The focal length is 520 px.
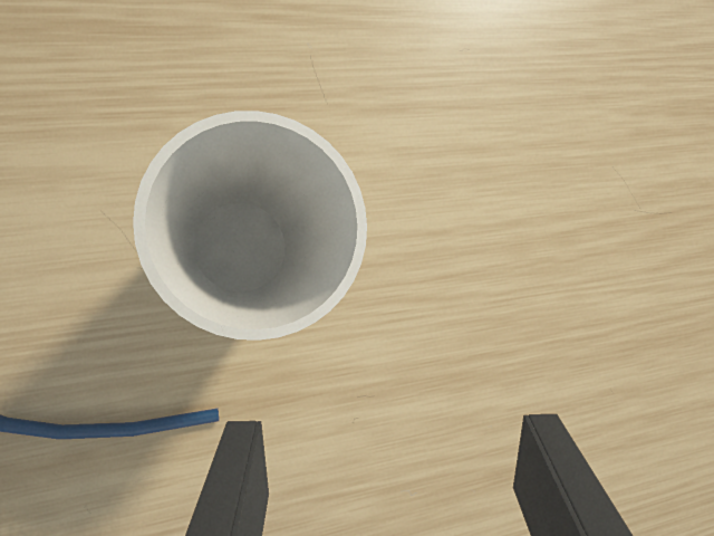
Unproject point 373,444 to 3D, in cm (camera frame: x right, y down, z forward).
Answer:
(0.8, 8.6, 25.4)

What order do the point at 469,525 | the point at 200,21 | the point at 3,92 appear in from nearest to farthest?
the point at 3,92, the point at 200,21, the point at 469,525

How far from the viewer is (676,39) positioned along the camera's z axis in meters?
0.313

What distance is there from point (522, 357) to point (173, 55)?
8.92 inches

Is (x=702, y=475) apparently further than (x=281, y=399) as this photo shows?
Yes

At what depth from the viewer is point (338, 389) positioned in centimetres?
25.1

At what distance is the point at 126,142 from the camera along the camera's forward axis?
22.9 cm

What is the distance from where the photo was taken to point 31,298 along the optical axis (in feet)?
0.713

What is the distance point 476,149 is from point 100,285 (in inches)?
7.59

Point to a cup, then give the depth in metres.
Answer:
(250, 225), 0.238 metres

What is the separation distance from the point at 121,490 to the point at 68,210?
0.121 metres

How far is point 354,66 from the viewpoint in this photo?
25.8 centimetres

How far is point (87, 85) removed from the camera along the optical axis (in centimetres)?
22.6

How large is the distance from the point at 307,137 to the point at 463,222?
0.136m

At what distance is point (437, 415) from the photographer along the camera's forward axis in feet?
0.865

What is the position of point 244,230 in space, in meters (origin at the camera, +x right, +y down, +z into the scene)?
(-0.051, -0.017, 0.237)

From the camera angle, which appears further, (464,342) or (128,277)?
(464,342)

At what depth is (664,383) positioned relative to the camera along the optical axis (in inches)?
11.88
